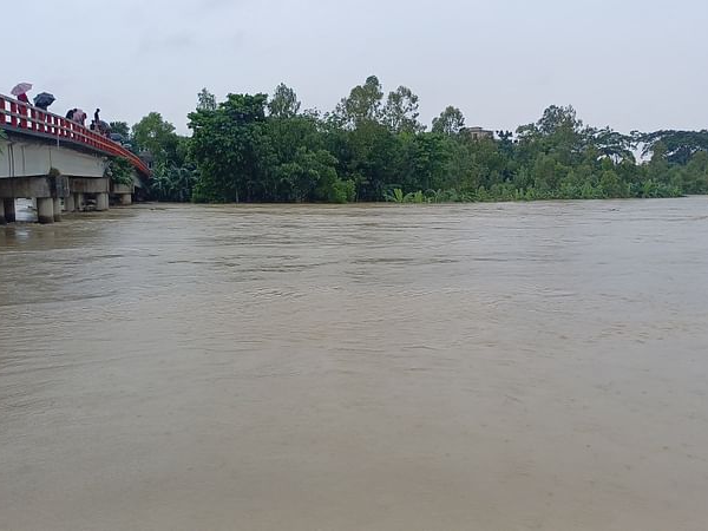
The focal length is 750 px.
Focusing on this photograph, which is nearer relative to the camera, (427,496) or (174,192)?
(427,496)

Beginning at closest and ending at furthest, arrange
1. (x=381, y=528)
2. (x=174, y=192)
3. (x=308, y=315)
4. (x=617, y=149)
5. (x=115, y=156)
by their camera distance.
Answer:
(x=381, y=528), (x=308, y=315), (x=115, y=156), (x=174, y=192), (x=617, y=149)

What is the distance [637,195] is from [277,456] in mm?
61251

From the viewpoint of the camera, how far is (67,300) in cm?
822

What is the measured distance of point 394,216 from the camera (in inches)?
1106

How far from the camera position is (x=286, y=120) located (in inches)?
1783

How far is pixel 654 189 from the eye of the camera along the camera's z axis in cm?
6048

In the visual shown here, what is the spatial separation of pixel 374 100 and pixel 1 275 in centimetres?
4519

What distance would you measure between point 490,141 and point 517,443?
66822 mm

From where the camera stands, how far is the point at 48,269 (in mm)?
10962

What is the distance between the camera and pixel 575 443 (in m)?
4.01

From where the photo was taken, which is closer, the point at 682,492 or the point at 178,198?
the point at 682,492

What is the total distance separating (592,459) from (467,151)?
59.7m

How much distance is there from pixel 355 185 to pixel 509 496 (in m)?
45.9

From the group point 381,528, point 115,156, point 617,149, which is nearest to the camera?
point 381,528

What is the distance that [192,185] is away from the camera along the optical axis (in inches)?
1870

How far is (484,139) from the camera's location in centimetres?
6720

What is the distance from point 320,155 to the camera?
44646mm

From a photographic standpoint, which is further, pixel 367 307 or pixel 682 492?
pixel 367 307

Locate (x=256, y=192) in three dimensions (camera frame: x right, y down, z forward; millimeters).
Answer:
(-5872, -4376, 44633)

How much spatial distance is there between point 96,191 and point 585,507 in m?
32.6

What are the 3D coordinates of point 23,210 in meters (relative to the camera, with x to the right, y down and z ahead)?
(-15.35, -2.55, 33.73)

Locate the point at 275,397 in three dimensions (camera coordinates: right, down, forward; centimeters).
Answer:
(-50, 84, 471)
